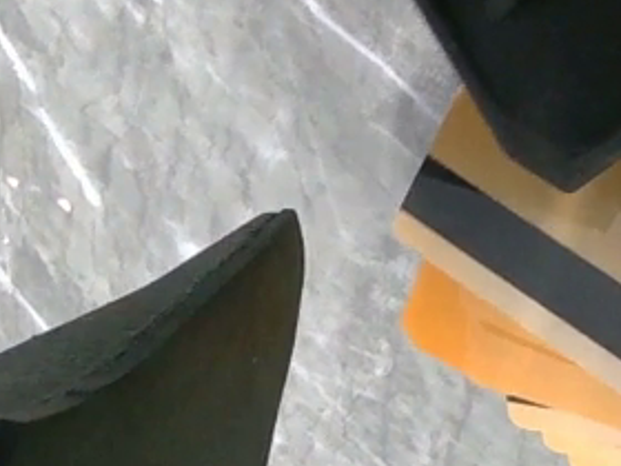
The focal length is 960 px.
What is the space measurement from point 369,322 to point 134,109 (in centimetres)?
6.7

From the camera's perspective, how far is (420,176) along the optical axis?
0.547 feet

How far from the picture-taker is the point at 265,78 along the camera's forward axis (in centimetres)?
19.0

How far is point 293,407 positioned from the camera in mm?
223

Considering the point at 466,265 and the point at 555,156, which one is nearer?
the point at 555,156

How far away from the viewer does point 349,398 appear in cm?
21.2

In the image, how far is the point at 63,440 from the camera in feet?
0.260

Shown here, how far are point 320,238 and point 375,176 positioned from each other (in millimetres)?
21

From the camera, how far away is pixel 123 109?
21.5 centimetres

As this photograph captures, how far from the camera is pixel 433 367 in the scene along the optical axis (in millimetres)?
196

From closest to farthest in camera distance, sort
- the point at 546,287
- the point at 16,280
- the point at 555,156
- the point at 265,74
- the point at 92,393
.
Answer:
1. the point at 92,393
2. the point at 555,156
3. the point at 546,287
4. the point at 265,74
5. the point at 16,280

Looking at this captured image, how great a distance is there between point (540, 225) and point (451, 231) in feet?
0.055

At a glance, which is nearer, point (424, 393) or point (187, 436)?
point (187, 436)

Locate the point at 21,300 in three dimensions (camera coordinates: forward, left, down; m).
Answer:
(0.261, 0.070, 0.016)

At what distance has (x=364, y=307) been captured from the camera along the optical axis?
0.655ft

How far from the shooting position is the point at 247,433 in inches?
5.01

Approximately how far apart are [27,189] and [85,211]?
0.059ft

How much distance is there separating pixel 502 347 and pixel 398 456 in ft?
0.146

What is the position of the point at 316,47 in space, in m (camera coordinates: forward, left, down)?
(0.181, -0.001, -0.035)

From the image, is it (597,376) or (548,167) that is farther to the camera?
(597,376)

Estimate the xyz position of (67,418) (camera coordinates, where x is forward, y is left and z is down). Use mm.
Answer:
(81, 18, 14)

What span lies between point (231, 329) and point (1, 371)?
0.031m

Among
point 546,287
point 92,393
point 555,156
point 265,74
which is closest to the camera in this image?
point 92,393
